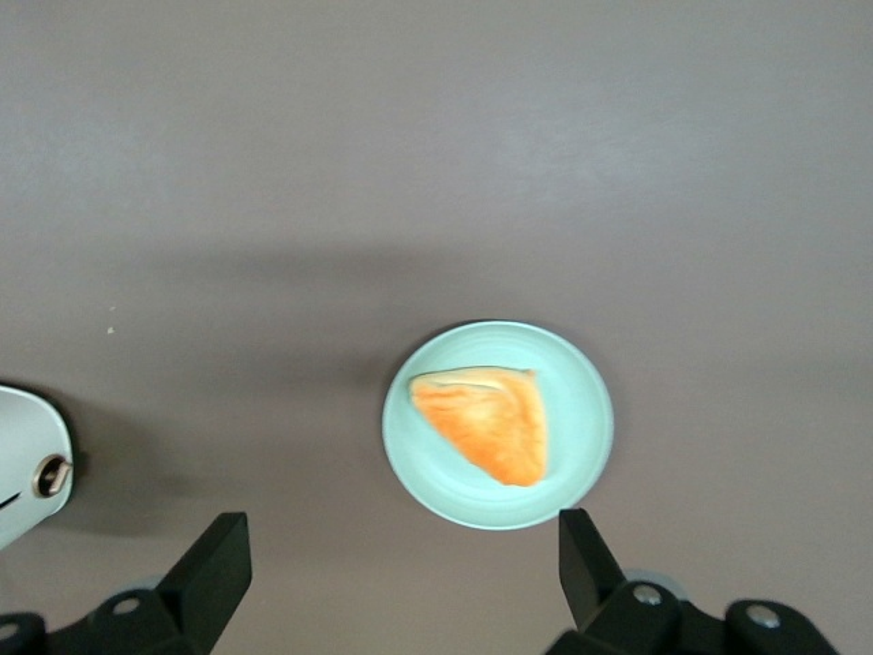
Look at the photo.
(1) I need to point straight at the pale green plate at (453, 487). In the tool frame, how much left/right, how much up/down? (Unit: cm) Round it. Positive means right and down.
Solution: 2, 14
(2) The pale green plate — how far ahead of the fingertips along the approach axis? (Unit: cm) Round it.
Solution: 32
